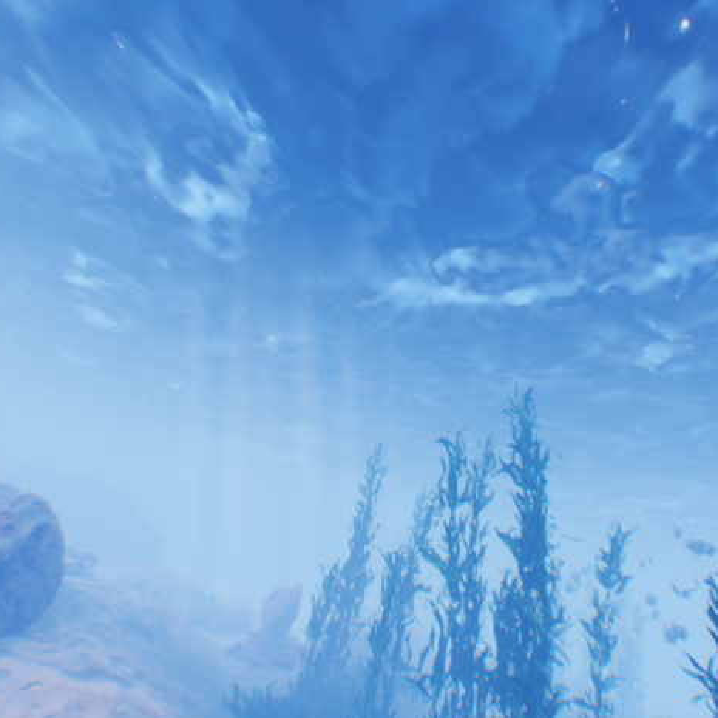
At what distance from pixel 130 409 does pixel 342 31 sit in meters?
45.9

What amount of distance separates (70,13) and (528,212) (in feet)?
38.1

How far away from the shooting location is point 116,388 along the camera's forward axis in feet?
139

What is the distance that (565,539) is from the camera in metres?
55.9

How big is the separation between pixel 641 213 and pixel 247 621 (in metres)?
28.4

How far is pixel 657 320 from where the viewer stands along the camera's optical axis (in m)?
15.2

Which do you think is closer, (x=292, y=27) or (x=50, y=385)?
(x=292, y=27)

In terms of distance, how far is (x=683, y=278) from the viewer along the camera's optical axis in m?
13.1

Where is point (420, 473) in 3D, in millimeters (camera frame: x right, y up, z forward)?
(5489, -9582, 43451)

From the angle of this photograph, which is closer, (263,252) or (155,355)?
(263,252)

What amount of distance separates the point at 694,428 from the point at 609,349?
8.16m

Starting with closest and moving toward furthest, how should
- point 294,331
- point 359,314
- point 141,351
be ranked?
point 359,314 < point 294,331 < point 141,351

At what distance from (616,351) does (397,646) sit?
1204 centimetres

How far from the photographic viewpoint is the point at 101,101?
13.0 meters

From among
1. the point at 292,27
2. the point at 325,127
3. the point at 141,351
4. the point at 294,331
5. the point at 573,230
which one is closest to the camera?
the point at 292,27

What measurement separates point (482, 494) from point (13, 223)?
20.7 metres

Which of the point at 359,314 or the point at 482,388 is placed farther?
the point at 482,388

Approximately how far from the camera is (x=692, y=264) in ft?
41.0

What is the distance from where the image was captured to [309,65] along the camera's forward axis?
404 inches

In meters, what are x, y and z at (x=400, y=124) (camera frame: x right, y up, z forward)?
(0.99, 5.51, 10.99)

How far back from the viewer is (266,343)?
25.4m

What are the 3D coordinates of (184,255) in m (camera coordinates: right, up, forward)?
(-6.65, 4.09, 19.38)

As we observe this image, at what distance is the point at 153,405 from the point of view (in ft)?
146
